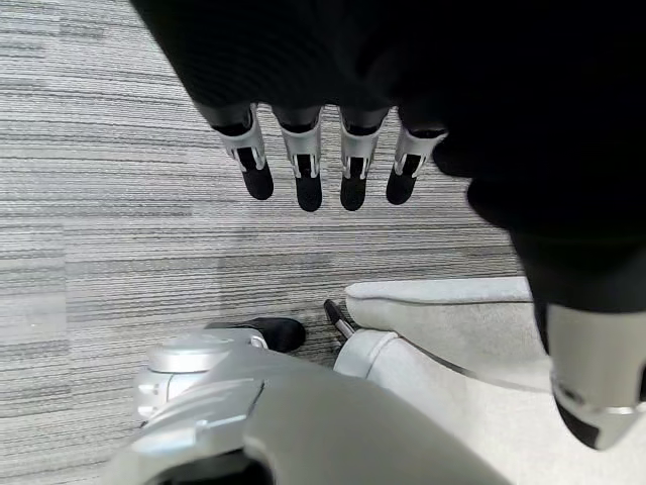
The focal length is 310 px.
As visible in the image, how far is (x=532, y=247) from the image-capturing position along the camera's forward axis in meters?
0.063

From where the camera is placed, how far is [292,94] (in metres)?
0.080

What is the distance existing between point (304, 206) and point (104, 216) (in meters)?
0.504

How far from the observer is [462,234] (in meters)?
0.720

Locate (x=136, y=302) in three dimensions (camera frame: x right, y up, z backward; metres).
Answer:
(-0.328, -0.071, -0.539)

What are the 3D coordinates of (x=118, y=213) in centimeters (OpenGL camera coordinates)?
(-36.2, 8.0, -54.3)

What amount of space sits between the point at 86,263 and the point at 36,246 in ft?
0.255

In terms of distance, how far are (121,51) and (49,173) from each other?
25.1cm

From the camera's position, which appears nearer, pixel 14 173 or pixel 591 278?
pixel 591 278

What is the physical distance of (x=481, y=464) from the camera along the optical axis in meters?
0.142

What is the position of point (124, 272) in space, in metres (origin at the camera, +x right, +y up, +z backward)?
(-0.348, -0.020, -0.538)

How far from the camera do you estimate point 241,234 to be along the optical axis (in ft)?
1.934

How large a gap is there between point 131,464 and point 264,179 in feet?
0.449

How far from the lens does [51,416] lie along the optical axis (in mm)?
504

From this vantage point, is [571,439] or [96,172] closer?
[571,439]

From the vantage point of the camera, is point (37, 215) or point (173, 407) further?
point (37, 215)

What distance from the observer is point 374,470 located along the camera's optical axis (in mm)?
115

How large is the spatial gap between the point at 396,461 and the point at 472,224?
701 mm

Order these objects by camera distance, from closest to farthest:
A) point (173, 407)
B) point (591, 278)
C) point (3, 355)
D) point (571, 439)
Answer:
point (591, 278) < point (173, 407) < point (571, 439) < point (3, 355)

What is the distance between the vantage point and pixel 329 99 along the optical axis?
0.082 meters

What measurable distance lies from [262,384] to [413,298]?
221 millimetres

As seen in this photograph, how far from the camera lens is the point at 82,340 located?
1.702 ft

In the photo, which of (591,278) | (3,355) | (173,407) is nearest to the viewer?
(591,278)
